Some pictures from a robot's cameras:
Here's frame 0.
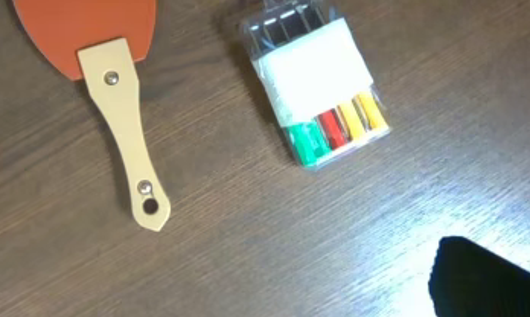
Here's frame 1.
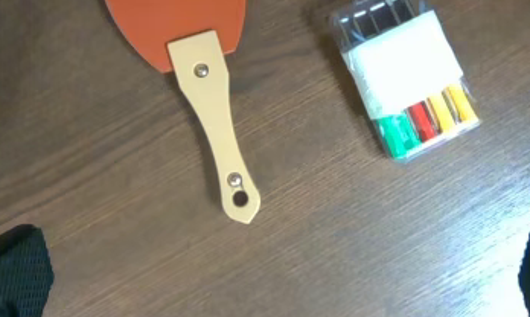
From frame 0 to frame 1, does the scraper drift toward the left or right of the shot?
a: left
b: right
b: right
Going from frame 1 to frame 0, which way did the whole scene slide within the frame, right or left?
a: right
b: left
b: left
